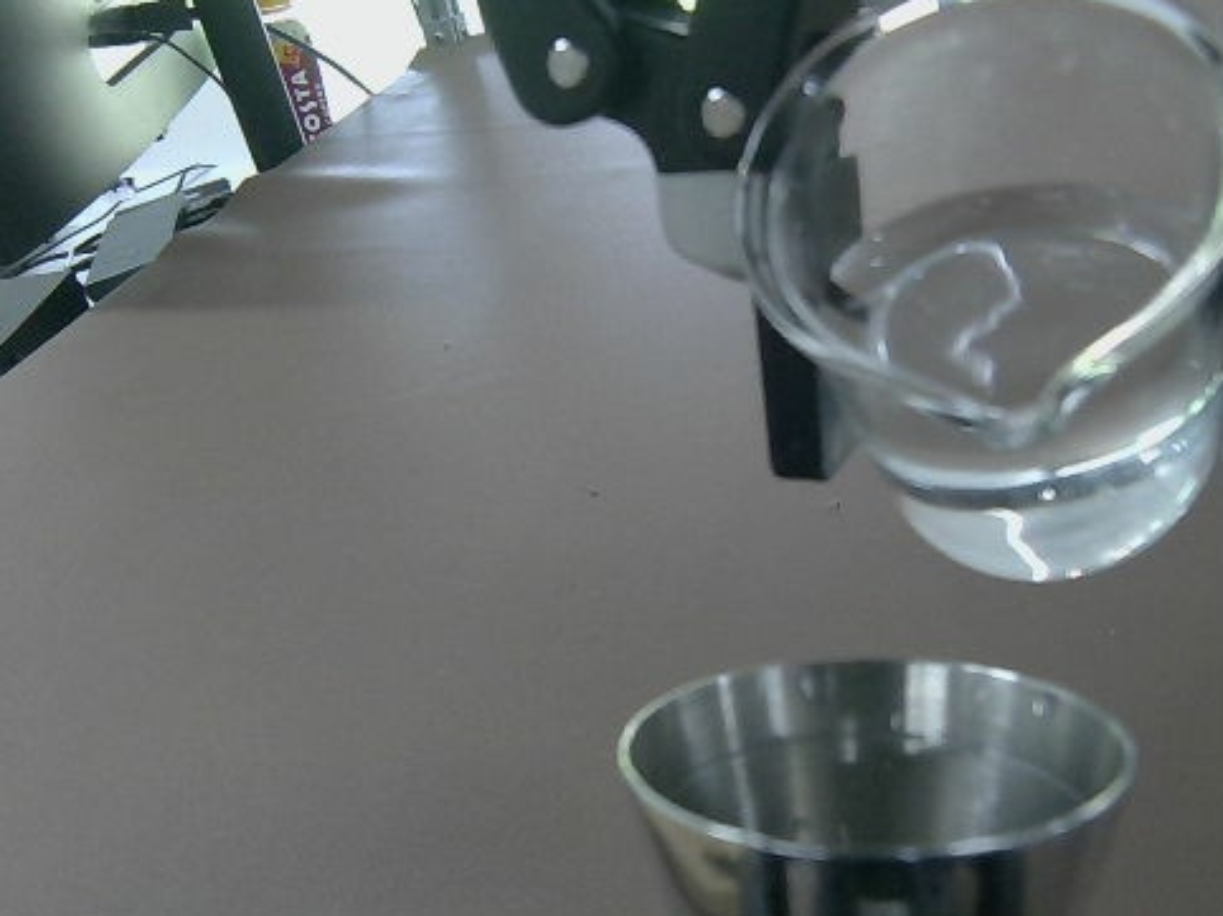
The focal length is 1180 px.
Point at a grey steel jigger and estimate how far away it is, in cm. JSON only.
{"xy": [929, 813], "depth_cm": 13.2}
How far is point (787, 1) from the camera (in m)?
0.117
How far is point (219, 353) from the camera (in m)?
0.598
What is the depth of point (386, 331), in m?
0.600
